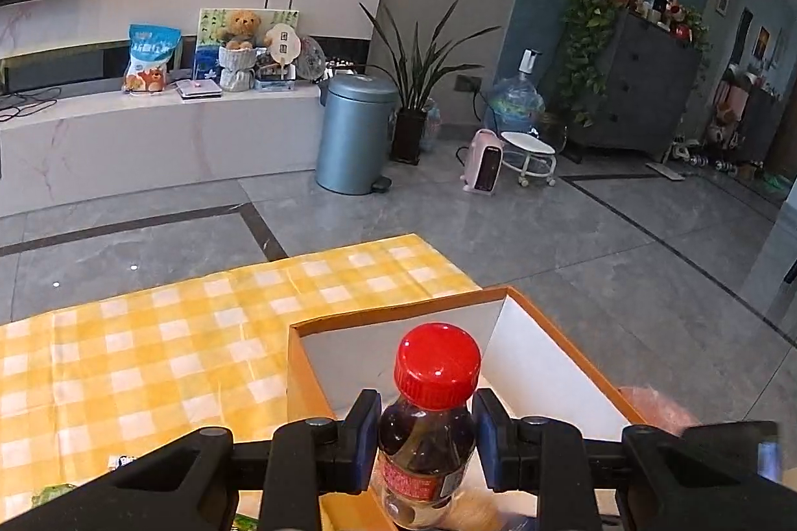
Q: Give me the width of the grey bin, please.
[A] 413 millimeters [B] 1255 millimeters [C] 237 millimeters [D] 720 millimeters
A: C
Q: Identify the one closer to the camera: the small dark-liquid bottle at (427, 434) or the grey bin.
[A] the grey bin [B] the small dark-liquid bottle
A: B
